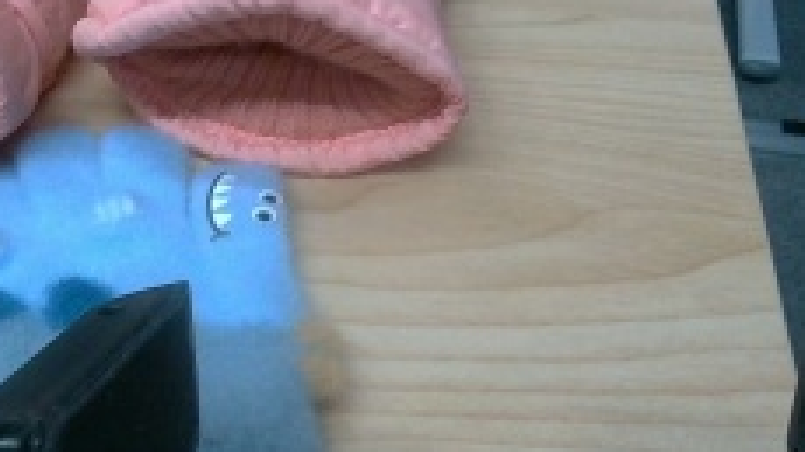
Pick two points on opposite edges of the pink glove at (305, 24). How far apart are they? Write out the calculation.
True size ≈ 8.5 cm
Opposite edges: (82, 24), (439, 24)
Apparent size = 439 − 82 = 357 px
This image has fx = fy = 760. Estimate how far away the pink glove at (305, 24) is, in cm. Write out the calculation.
Distance from the camera = focal length × true size / apparent size = 760 × 8.5 / 357 = 18.1 cm
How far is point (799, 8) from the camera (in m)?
1.521
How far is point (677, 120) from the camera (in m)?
0.208
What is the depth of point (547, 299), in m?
0.162
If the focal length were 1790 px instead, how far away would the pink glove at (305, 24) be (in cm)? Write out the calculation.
Distance from the camera = focal length × true size / apparent size = 1790 × 8.5 / 357 = 42.6 cm
